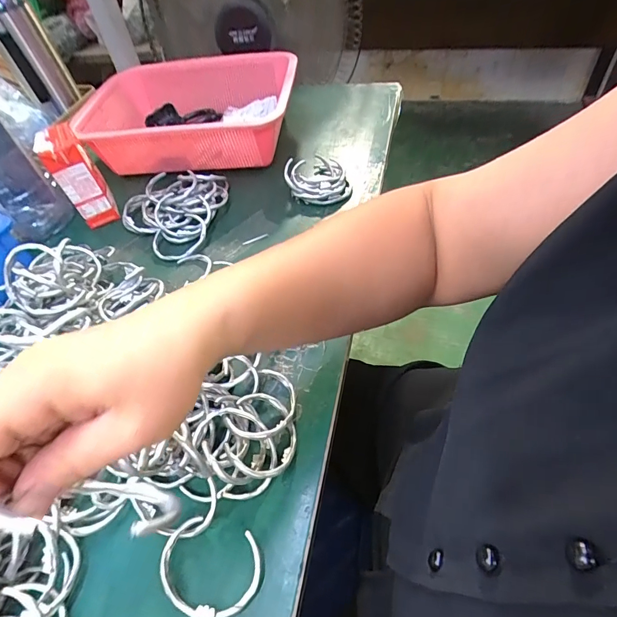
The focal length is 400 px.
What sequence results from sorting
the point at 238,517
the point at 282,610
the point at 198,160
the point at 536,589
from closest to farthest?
1. the point at 536,589
2. the point at 282,610
3. the point at 238,517
4. the point at 198,160

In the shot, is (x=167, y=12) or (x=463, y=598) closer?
(x=463, y=598)

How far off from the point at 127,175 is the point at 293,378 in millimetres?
416

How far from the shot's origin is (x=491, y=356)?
22.3 cm

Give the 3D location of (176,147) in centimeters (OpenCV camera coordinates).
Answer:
(-17.3, -21.2, 52.6)

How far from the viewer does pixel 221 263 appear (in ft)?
1.44

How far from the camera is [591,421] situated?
163mm

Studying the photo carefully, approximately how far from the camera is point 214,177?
50.4 centimetres

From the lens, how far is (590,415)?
0.16 metres

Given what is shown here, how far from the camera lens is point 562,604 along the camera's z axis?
0.15m

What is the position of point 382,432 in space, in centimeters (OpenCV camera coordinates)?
(9.8, 16.6, 53.3)

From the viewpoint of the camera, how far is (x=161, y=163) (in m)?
0.55

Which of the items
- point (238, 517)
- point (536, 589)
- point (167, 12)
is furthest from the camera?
point (167, 12)

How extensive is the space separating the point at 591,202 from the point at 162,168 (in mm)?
522

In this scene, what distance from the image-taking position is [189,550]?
0.895 feet

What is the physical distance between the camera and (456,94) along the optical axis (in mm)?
1748

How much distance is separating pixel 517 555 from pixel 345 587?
17.51 inches

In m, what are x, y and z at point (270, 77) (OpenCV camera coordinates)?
(-0.056, -0.343, 0.597)

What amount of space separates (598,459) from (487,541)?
6.2 cm

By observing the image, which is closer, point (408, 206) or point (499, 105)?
point (408, 206)

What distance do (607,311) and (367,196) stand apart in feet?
1.18

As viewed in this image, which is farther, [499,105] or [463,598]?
[499,105]

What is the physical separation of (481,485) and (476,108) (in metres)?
1.89
